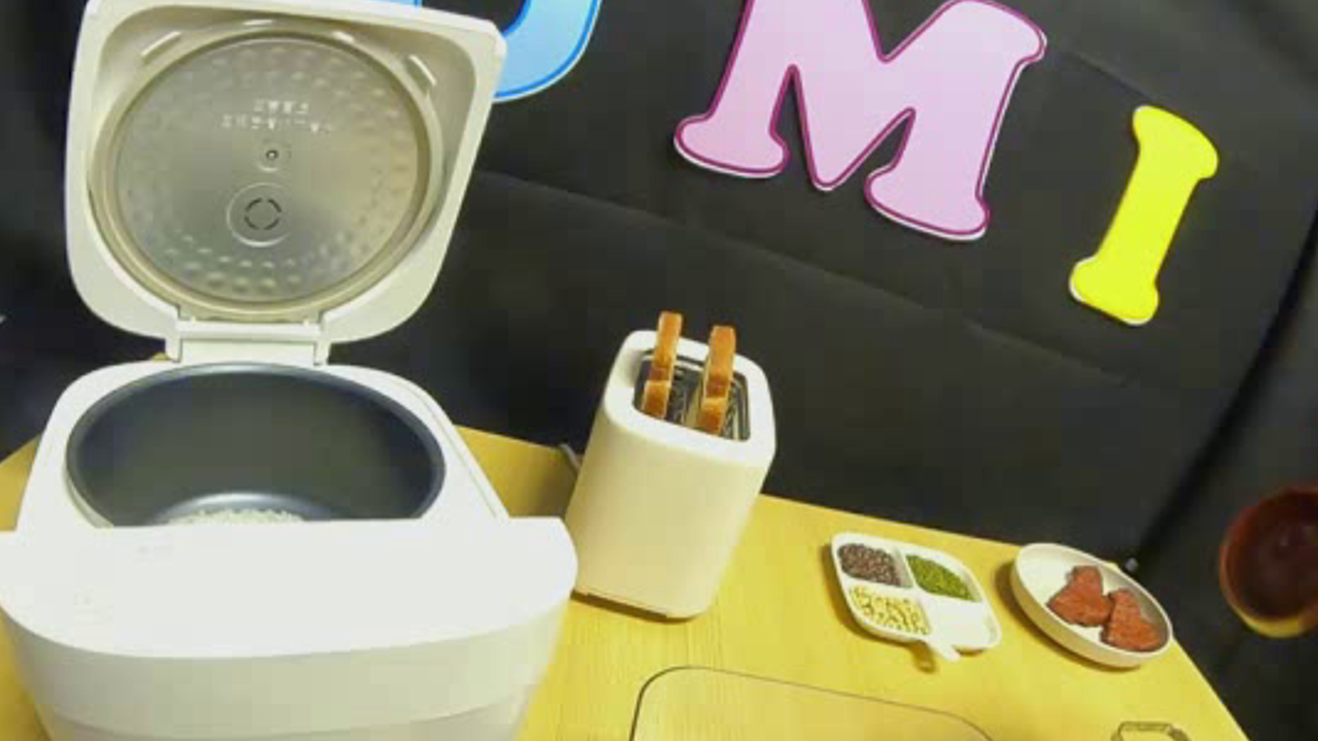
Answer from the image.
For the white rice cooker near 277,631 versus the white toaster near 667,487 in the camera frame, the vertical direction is down.
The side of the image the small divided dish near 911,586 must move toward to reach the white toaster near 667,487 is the left.
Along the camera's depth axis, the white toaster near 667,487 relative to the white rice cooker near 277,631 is farther.
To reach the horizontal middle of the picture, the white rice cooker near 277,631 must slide right.
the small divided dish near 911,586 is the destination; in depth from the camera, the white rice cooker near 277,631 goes farther
